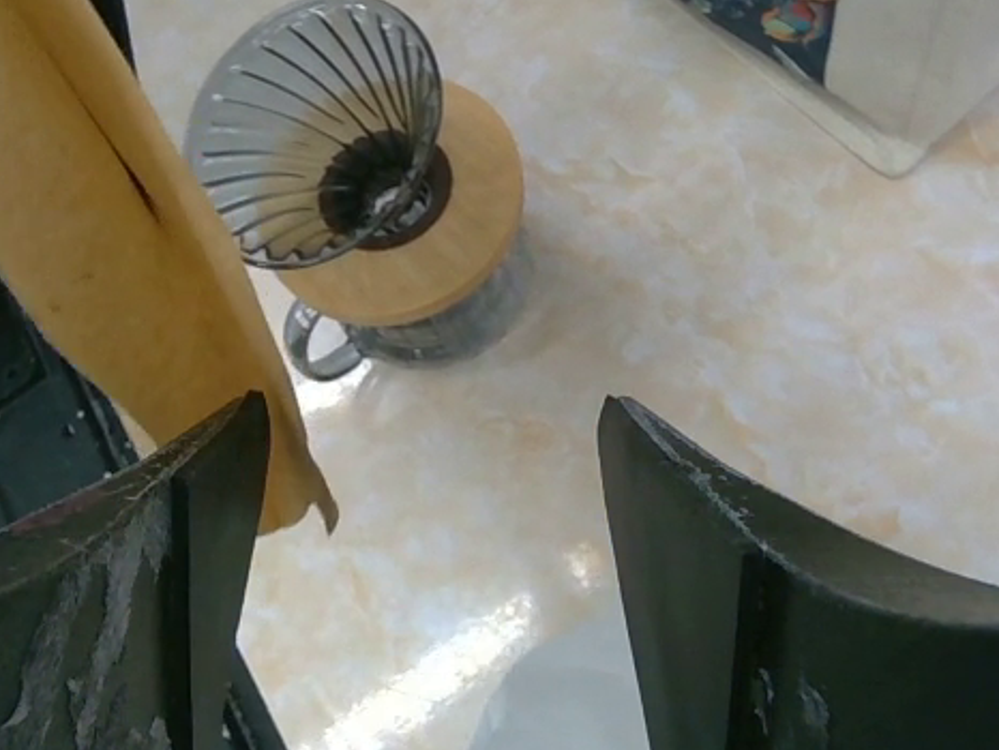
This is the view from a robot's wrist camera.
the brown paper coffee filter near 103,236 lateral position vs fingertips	5.1 centimetres left
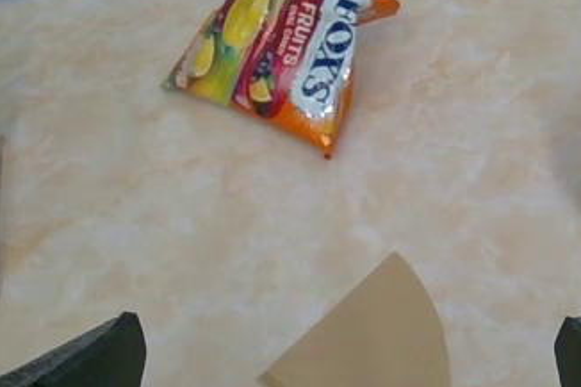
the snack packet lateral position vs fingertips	6.3 centimetres left
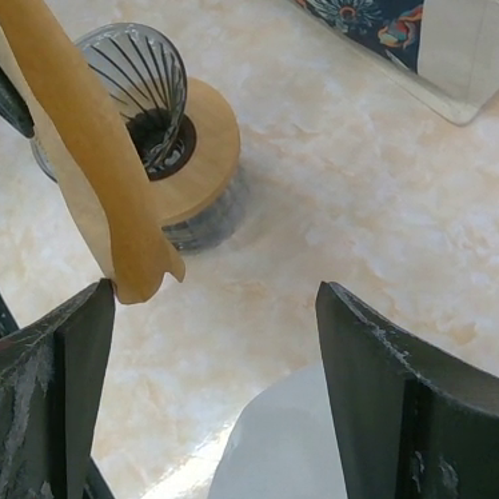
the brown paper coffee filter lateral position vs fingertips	3.1 centimetres left
